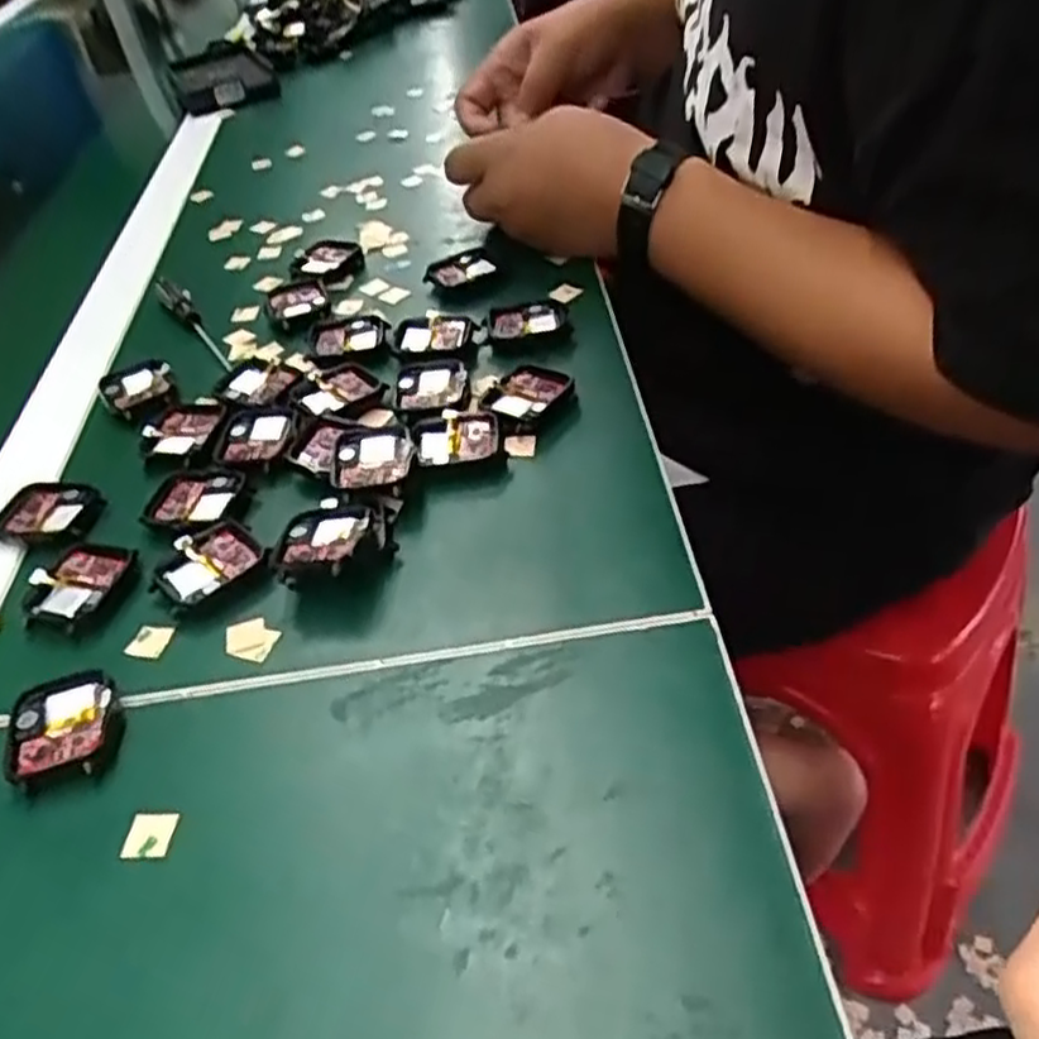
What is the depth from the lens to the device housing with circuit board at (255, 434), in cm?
45.8
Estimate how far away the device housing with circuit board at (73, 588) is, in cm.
39.6
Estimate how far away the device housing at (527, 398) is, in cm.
46.6
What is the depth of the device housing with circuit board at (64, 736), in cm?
33.8
